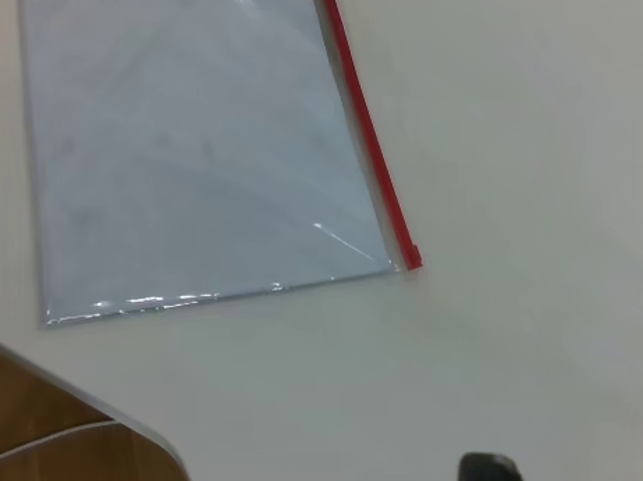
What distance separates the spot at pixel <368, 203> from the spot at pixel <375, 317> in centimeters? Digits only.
8.7

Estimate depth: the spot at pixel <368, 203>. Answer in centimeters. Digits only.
57.3

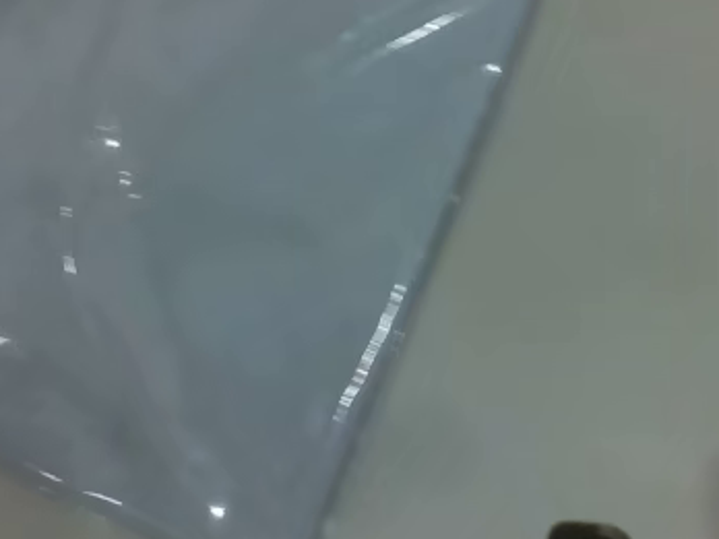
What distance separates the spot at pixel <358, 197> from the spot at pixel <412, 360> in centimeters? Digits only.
5.5

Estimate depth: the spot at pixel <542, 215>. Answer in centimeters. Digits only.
38.6

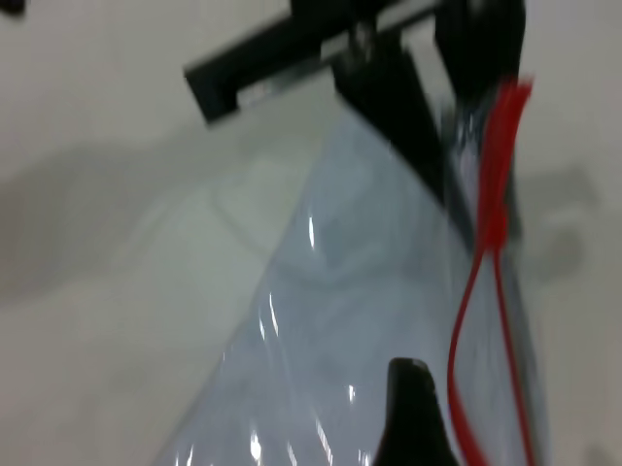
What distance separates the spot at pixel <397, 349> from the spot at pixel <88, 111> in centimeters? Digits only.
31.9

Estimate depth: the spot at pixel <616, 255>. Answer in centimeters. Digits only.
32.2

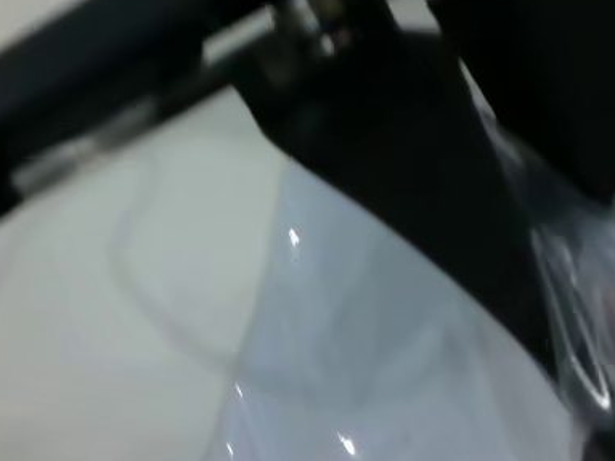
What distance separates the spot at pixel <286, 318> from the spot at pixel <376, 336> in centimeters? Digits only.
3.2

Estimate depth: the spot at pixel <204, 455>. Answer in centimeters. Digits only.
32.2

